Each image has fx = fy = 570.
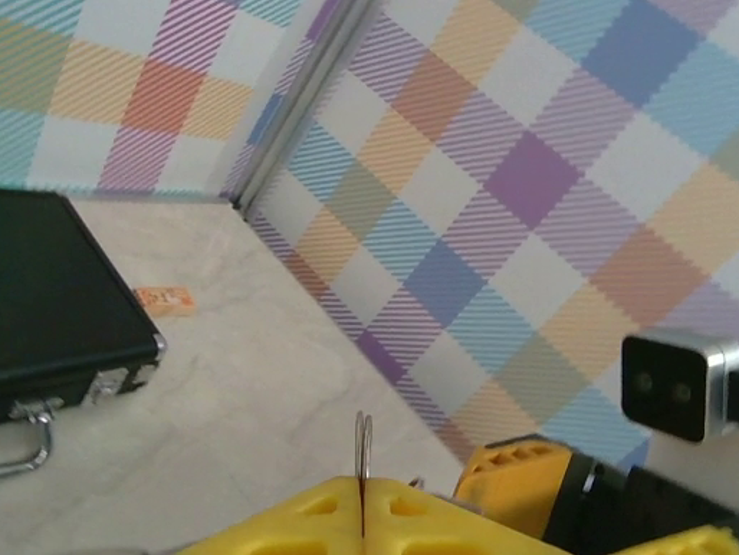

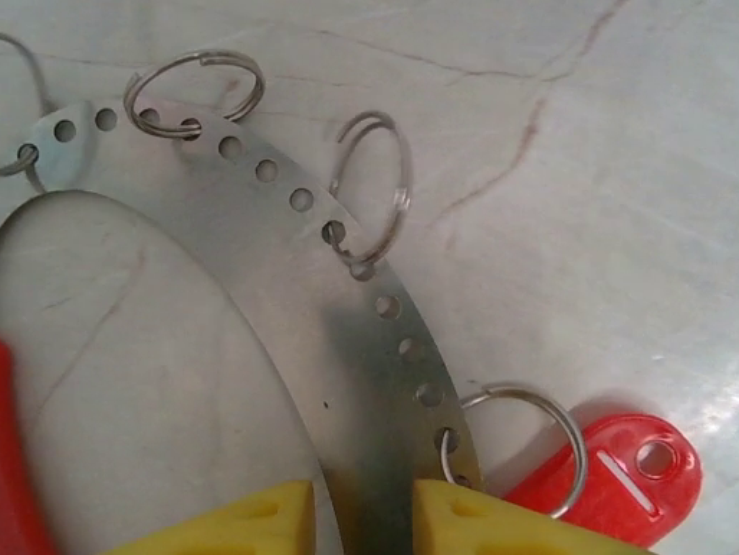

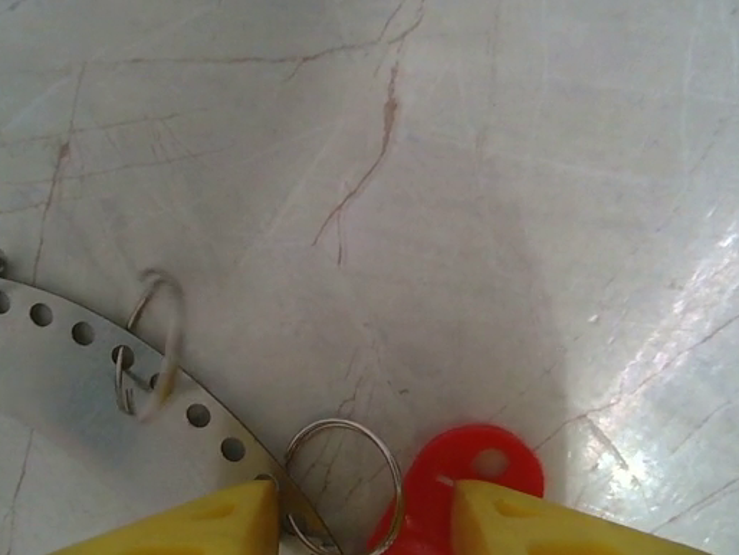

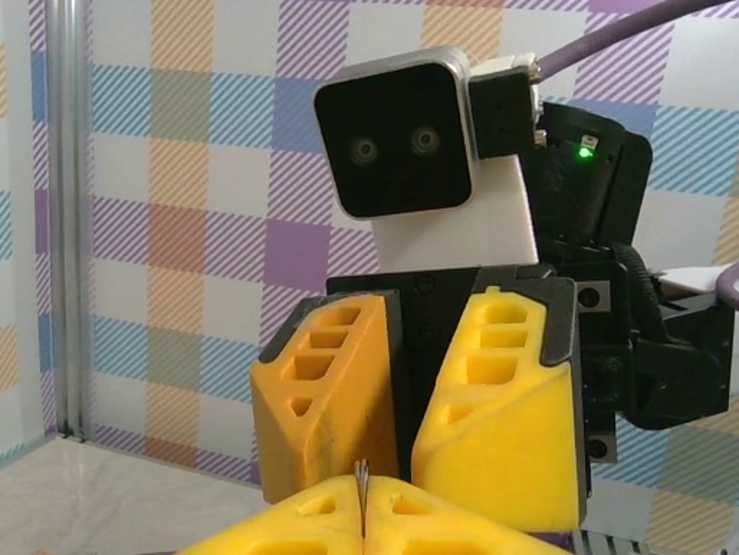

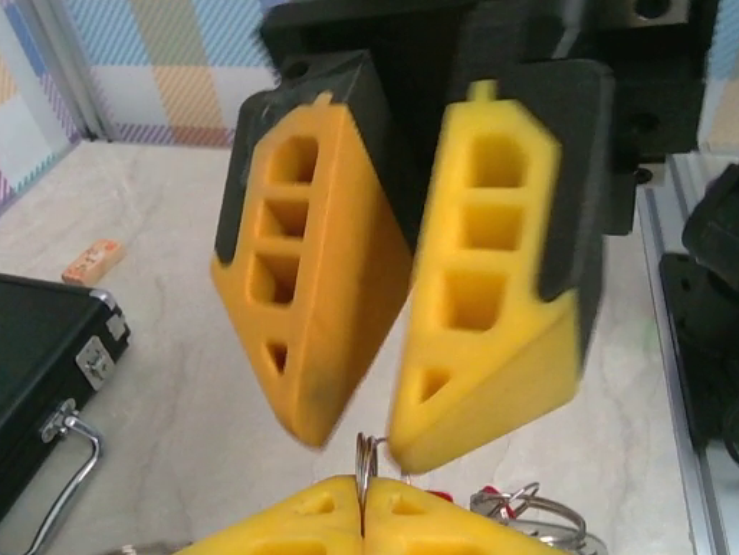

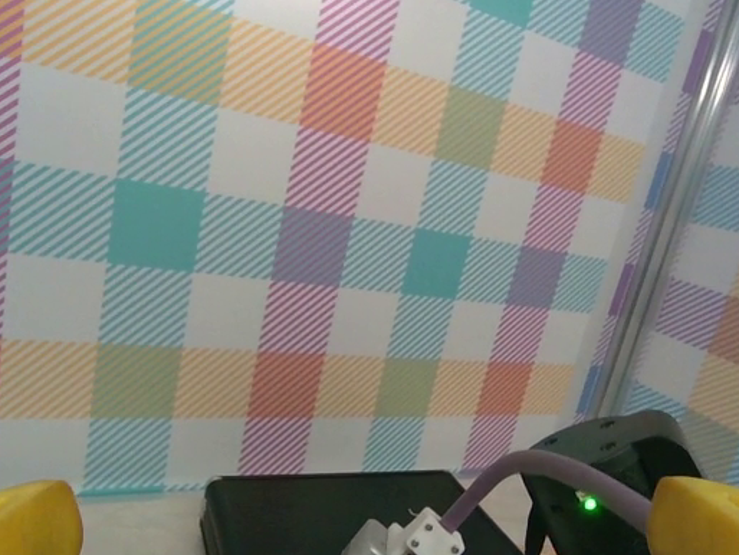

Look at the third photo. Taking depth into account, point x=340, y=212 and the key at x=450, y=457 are 44 mm apart.
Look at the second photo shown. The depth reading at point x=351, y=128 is 102 mm.
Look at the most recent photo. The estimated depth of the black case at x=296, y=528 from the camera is 517 mm.
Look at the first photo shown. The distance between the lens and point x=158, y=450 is 452 mm.
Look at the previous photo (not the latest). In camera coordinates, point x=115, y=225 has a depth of 625 mm.
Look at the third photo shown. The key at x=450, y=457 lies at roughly 93 mm from the camera.
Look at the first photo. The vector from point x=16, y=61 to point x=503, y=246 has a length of 567 mm.
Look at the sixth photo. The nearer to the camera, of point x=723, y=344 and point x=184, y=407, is point x=184, y=407.
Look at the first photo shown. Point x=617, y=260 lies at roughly 659 mm from the camera.
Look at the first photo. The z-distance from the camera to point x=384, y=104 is 795 mm.
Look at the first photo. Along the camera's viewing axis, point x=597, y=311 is 673 mm out.
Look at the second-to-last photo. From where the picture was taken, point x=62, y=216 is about 644 mm away.
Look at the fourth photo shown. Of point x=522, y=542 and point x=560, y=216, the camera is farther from point x=560, y=216.
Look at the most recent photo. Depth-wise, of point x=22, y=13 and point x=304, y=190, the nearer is point x=22, y=13.
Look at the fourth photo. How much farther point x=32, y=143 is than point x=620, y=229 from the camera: 492 mm.
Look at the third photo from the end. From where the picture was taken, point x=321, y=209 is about 722 mm away.
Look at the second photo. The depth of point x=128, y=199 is 104 mm.
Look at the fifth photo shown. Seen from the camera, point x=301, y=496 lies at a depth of 82 mm.
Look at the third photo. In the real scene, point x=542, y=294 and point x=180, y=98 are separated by 65 mm, point to point.
